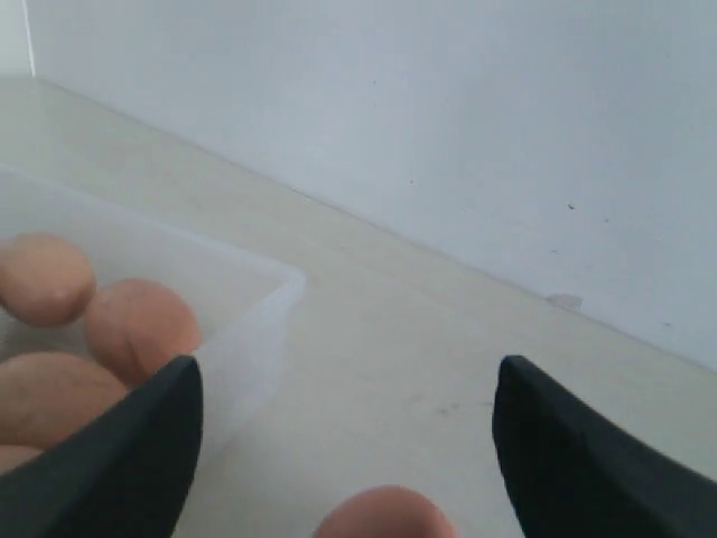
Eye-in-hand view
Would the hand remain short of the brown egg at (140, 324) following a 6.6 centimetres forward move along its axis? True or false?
true
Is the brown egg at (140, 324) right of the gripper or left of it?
left
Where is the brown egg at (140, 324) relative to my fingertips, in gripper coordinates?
left: 8.7 centimetres, down: 3.7 centimetres, forward: 10.1 centimetres
